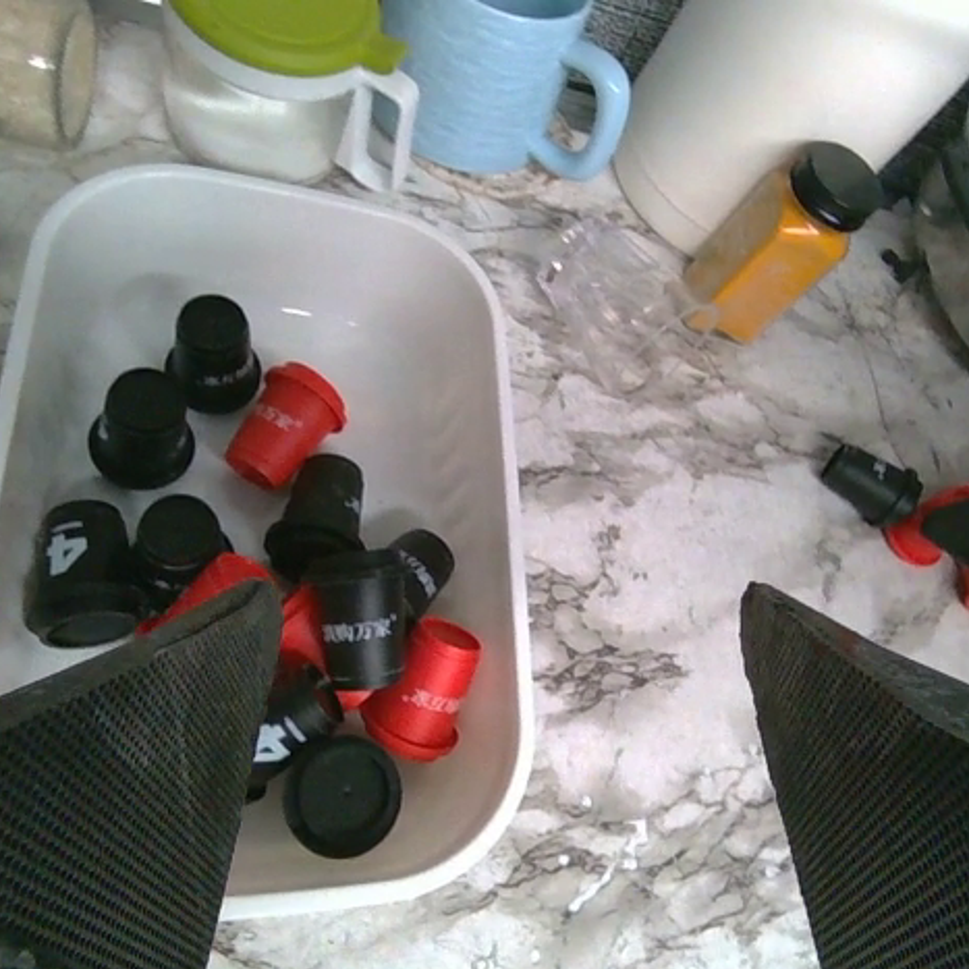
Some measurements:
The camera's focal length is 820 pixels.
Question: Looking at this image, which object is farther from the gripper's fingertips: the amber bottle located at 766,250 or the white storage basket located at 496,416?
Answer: The amber bottle.

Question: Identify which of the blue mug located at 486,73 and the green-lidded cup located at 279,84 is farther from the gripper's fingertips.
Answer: The blue mug.

